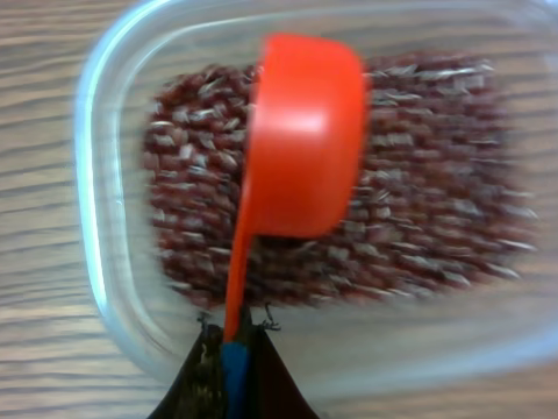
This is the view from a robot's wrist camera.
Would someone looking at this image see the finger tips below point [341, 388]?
No.
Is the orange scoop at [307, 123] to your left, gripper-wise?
No
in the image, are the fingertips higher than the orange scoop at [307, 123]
No.
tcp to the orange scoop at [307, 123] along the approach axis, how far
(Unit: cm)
Approximately 3.2 cm.
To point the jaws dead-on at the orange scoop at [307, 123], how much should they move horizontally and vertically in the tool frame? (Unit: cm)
1.8 cm to the right, 4.9 cm up.
